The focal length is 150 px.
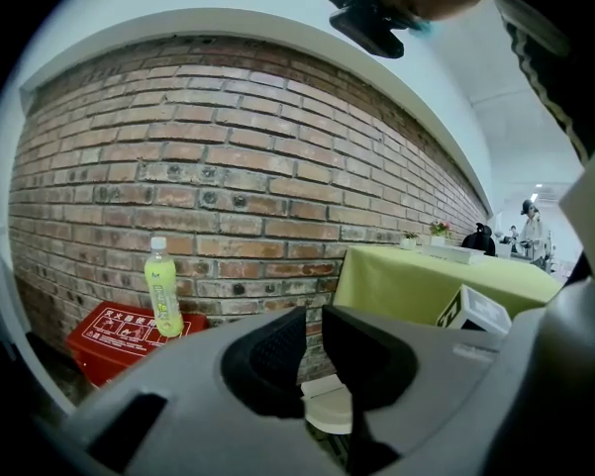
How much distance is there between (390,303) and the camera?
0.980 feet

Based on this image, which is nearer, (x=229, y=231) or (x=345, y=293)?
(x=229, y=231)

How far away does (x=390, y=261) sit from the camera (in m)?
0.316

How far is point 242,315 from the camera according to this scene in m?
0.402

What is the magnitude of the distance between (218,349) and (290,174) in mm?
413

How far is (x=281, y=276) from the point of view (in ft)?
1.398

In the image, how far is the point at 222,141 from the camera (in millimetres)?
331

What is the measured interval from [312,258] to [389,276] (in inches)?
8.78

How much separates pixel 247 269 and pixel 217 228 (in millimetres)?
134

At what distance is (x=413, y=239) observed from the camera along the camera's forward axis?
1.497 feet

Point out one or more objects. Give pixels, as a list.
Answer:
- green bottle (161,286)
- lid (330,409)

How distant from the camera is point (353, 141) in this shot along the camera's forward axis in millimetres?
450

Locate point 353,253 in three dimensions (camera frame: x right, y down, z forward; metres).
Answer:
(0.174, 0.050, 0.442)

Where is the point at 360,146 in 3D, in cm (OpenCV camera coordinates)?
(22.6, -33.2, 46.2)

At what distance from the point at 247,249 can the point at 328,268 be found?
10.15 inches

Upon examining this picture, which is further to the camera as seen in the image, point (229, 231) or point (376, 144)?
point (376, 144)

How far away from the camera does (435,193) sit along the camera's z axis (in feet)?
2.175

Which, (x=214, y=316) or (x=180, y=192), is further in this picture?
(x=214, y=316)
